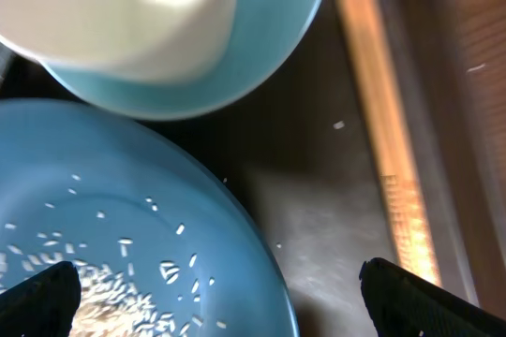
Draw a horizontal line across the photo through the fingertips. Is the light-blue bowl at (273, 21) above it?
Yes.
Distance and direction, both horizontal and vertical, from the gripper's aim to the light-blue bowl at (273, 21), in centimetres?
2.5 centimeters to the right and 7.2 centimeters up.
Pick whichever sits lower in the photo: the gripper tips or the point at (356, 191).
The gripper tips.
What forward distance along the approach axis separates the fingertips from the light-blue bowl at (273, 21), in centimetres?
7.9 centimeters.
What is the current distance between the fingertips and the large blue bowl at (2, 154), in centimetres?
12.6 centimeters.
